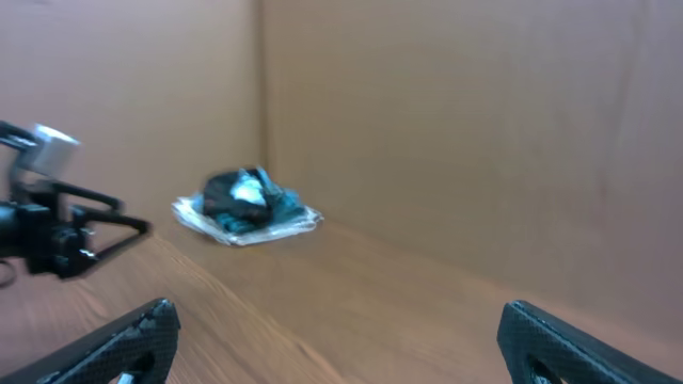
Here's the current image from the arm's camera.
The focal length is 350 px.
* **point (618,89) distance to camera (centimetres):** 47.7
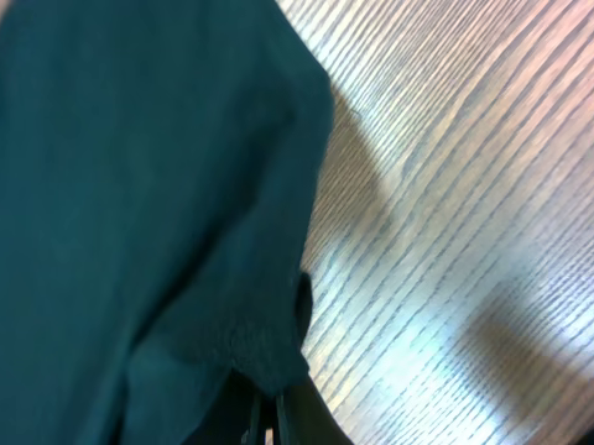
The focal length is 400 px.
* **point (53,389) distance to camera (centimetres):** 30.3
